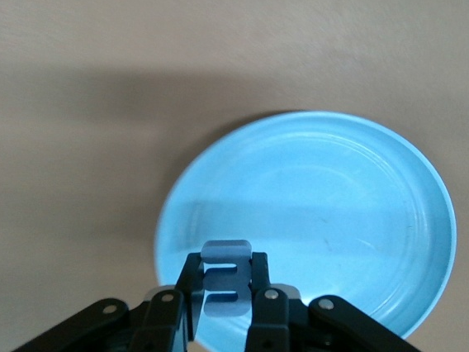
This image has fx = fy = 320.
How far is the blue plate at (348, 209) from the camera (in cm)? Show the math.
True span ≈ 18.5 cm
Edges: (177, 182), (455, 243)
Span in pixels = √((455 − 177)² + (243 − 182)²) = 285 px
Depth = focal length × true span ÷ span in pixels = 320 × 18.5 ÷ 285 = 20.8 cm
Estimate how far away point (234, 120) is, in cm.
21.1
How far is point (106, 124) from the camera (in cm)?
21.0
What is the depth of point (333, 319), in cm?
10.1
